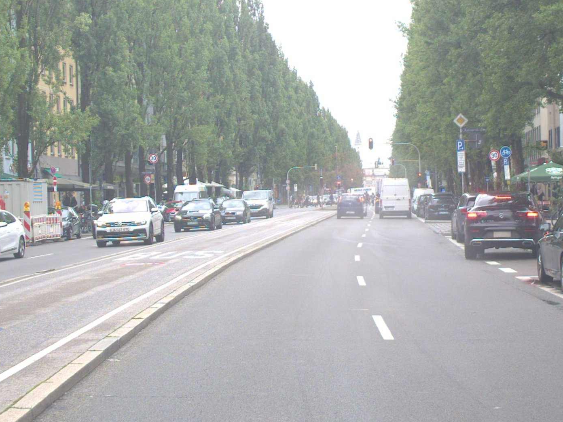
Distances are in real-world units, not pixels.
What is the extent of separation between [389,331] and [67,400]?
6047 mm

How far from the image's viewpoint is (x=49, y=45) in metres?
73.0

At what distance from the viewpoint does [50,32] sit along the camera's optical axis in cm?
7267

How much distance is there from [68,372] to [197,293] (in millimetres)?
9812

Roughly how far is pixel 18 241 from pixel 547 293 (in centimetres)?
2000

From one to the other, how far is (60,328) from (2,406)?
5.71 m

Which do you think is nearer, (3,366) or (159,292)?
(3,366)

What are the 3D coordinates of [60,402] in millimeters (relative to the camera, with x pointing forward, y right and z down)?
(9883, -1579, 1363)

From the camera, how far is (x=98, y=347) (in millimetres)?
12993

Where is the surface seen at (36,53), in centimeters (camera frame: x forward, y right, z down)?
(6642, -1178, -752)

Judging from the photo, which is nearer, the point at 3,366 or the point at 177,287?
the point at 3,366

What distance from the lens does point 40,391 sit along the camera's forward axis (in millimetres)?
10214

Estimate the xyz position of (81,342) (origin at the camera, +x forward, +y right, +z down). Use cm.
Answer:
(1369, -198, 130)

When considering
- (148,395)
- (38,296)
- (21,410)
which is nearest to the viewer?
(21,410)

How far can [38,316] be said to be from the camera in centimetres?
1680

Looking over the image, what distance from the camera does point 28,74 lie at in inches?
2619

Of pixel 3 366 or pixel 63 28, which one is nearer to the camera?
pixel 3 366

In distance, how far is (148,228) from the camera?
46.3 metres

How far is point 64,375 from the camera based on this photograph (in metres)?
11.0

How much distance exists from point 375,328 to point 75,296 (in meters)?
5.43

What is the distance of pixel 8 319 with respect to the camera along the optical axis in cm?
1646

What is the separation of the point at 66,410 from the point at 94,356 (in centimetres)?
275

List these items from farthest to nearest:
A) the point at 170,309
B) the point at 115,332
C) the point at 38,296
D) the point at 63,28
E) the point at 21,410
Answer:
the point at 63,28 → the point at 38,296 → the point at 170,309 → the point at 115,332 → the point at 21,410
